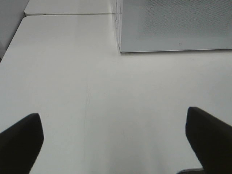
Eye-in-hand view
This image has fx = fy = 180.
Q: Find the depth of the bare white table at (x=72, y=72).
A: About 48.0 cm from the camera.
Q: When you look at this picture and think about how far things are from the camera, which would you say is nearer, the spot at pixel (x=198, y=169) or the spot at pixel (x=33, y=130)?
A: The nearer one is the spot at pixel (x=33, y=130).
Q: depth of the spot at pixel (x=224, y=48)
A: I'd estimate 52.2 cm.
